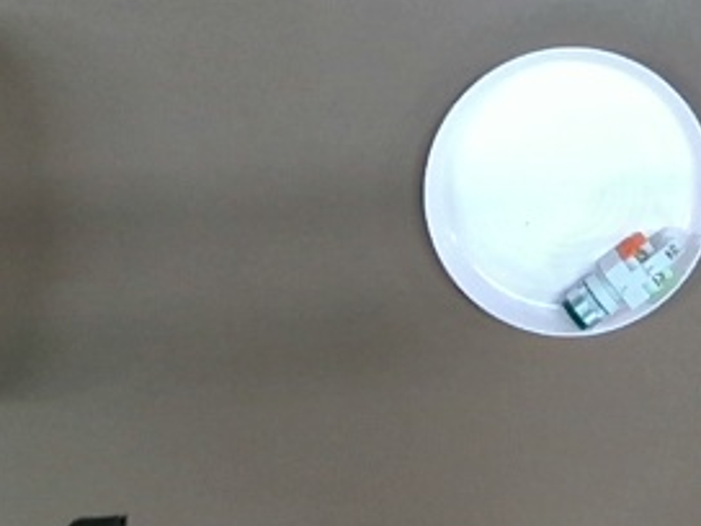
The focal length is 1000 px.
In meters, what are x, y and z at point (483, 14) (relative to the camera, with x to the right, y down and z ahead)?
(0.084, -0.157, 0.616)

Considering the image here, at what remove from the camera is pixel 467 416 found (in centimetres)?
67.3

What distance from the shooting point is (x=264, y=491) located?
2.309 ft

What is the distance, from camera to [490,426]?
67.2 centimetres

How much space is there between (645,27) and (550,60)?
0.214 feet

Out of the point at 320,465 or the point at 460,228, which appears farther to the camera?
the point at 320,465

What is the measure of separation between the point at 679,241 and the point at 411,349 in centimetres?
18.9

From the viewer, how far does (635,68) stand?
0.60 metres

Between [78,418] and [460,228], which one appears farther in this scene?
[78,418]

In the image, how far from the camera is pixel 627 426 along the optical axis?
659mm

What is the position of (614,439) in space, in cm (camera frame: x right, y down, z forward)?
(17.7, 11.8, 66.2)

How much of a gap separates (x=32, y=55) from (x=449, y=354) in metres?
0.33

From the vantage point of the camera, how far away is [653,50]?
0.60 m

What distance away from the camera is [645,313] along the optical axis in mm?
625

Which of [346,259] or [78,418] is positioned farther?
[78,418]

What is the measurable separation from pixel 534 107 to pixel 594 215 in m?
0.08

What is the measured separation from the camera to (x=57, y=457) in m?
0.72

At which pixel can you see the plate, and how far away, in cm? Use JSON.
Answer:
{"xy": [537, 166], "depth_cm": 62.5}
